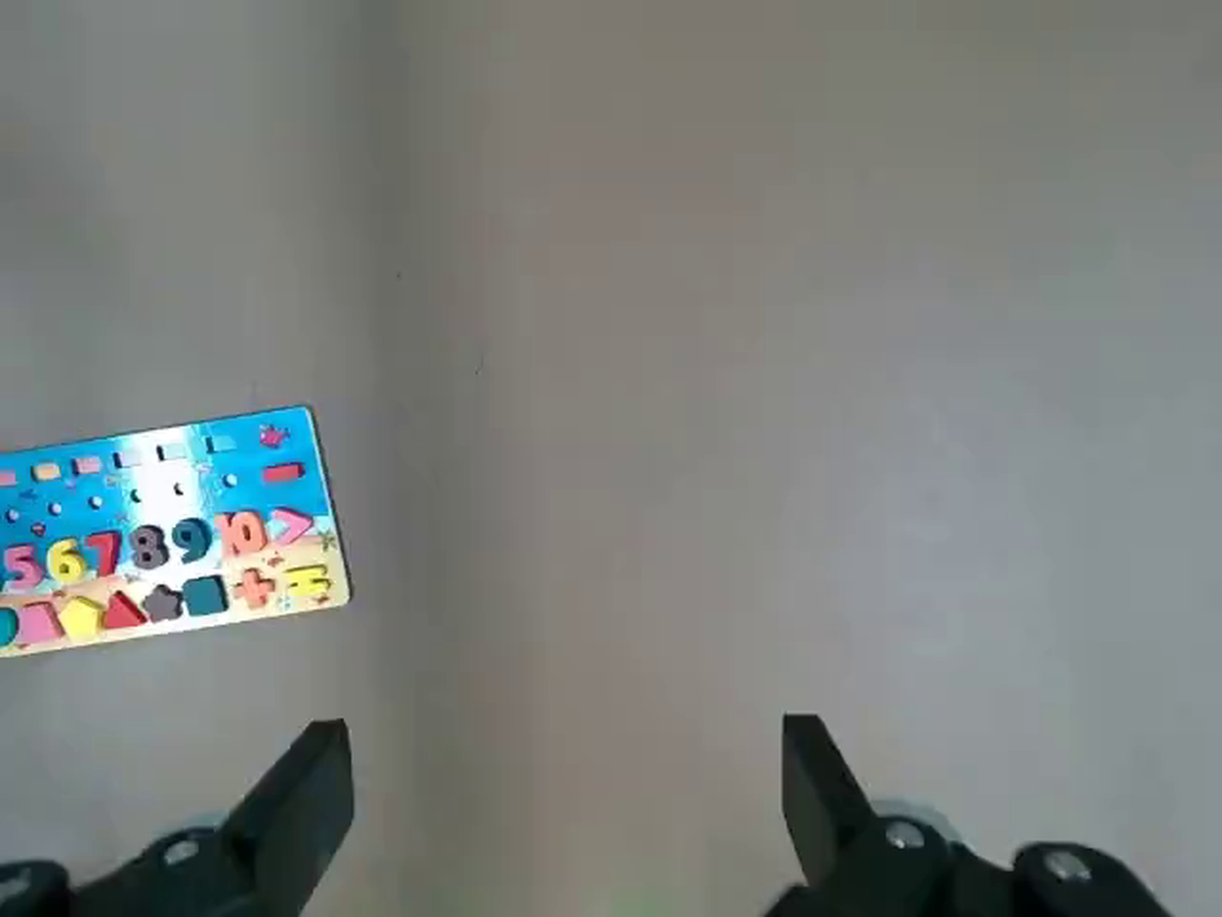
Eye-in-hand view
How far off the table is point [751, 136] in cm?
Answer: Its height is 0.0 cm.
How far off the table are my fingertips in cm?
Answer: The drop is 48.5 cm.
